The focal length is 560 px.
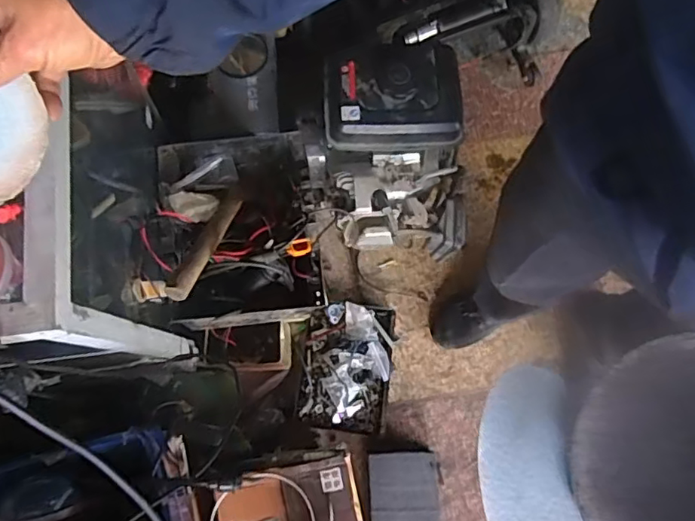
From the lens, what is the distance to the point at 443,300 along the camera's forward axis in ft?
4.223

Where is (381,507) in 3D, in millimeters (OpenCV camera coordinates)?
(62, 482, 1135)

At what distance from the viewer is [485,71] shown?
1418mm

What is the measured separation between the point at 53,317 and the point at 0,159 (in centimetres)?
15.2

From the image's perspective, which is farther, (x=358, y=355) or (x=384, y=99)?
(x=358, y=355)

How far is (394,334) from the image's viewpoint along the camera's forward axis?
125.2cm

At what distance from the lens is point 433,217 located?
3.515 feet

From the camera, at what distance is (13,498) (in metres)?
0.592

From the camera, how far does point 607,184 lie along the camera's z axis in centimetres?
38.4

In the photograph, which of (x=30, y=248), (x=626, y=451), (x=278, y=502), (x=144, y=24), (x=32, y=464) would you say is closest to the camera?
(x=626, y=451)

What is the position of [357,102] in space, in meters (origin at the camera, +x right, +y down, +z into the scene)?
(0.017, -0.280, 0.971)

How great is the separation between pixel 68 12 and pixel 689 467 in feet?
1.297

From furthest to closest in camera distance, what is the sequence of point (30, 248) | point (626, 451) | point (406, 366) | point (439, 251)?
point (406, 366)
point (439, 251)
point (30, 248)
point (626, 451)

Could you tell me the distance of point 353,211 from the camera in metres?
1.043

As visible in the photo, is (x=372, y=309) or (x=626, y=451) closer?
(x=626, y=451)

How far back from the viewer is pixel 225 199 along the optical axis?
98.4cm

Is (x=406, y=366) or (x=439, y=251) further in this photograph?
(x=406, y=366)

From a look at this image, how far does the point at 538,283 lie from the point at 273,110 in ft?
2.174

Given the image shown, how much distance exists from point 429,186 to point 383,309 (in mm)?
320

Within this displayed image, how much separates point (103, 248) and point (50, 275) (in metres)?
0.436

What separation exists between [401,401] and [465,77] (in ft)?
2.651

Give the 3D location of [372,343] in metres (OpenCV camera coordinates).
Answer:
(0.051, 0.175, 1.204)

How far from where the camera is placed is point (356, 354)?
3.951 ft
